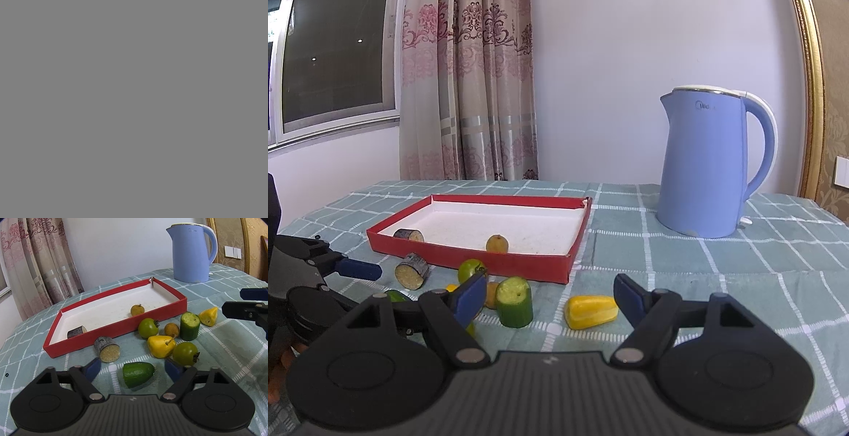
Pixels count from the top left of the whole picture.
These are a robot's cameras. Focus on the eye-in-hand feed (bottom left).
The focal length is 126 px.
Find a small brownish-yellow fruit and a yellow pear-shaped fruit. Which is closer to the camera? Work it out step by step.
Small brownish-yellow fruit: pixel (137, 309), depth ≈ 26.0 cm
Yellow pear-shaped fruit: pixel (161, 346), depth ≈ 17.3 cm
Compare the depths: 17.3 < 26.0
Closer: yellow pear-shaped fruit
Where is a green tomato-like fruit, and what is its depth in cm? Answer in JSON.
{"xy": [185, 353], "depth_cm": 14.7}
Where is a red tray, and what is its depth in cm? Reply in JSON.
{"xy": [117, 327], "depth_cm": 22.3}
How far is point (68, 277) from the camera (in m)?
0.93
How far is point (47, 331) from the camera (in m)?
0.33
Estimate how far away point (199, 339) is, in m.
0.19
